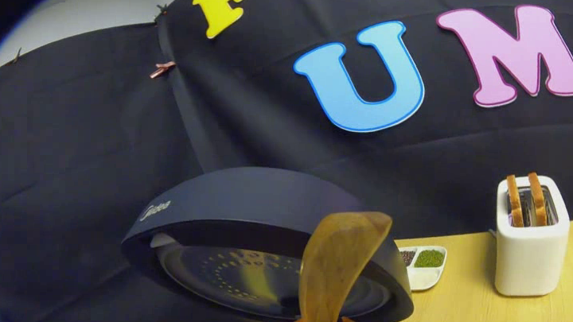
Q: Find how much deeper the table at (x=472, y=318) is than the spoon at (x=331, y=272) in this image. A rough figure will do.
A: 179 mm behind.
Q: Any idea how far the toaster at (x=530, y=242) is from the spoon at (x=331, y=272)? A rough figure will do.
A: Best guess: 367 mm.
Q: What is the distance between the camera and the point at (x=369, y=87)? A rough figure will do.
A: Around 610 mm.
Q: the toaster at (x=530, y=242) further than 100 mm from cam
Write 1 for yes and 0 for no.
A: 1
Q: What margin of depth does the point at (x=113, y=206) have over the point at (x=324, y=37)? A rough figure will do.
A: Depth difference is 203 mm.
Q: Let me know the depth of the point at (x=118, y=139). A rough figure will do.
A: 805 mm, roughly.
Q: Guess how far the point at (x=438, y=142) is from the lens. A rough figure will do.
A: It's 572 mm away.
